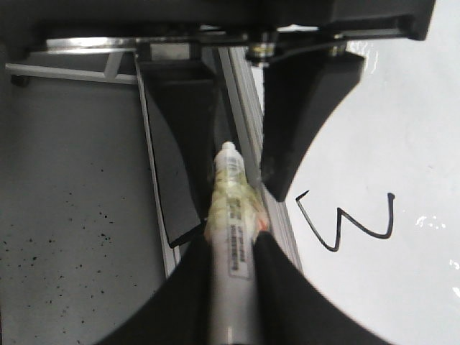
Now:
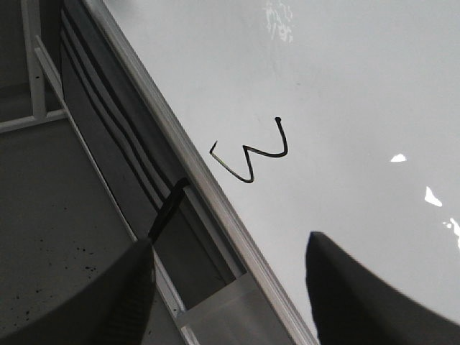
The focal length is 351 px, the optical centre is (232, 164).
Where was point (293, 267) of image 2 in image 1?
out of view
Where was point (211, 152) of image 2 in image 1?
[298, 200]
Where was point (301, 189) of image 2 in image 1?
[393, 284]
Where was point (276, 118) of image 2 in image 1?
[389, 194]
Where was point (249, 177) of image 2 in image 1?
[333, 245]
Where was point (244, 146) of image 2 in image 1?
[338, 209]
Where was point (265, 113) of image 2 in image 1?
[378, 186]
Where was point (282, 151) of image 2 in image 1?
[383, 232]
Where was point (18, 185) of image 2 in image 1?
[67, 133]
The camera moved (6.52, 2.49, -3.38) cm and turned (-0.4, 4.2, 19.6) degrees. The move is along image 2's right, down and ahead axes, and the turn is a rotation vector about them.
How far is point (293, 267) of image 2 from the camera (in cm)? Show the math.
In image 1: out of view, so can't triangulate
Depth by eye ≈ 31.9 cm
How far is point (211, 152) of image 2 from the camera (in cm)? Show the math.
In image 1: (298, 200)
Lens distortion: small
With the camera's turn undone = (298, 200) rotated by (0.4, -4.2, -19.6) degrees = (280, 178)
Disparity in x = 280 - 211 = 69 px
Pixels from centre = 280 - 232 = 48 px
Depth = (focal length * move right - pixels from centre * move ahead) / disparity = (351 * 6.52 - 48 * (-3.38)) / 69 = (2288.52 - (-162.24)) / 69 = 2450.76 / 69 = 35.5 cm
